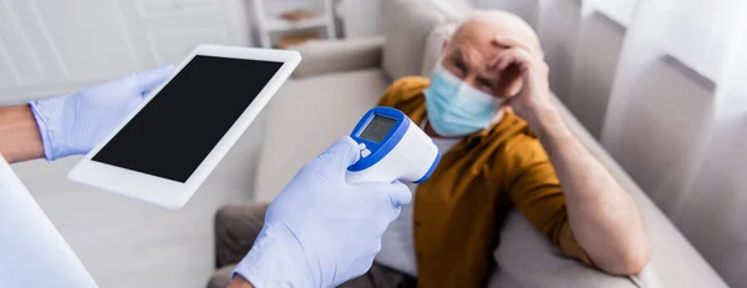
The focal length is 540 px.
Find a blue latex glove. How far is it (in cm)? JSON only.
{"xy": [91, 112], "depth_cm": 62.0}
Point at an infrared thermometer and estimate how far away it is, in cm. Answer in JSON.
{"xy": [391, 148], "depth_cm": 45.8}
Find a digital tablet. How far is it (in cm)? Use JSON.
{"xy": [186, 125], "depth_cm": 49.2}
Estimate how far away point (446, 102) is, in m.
0.689
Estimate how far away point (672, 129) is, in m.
0.701
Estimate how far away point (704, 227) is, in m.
0.678
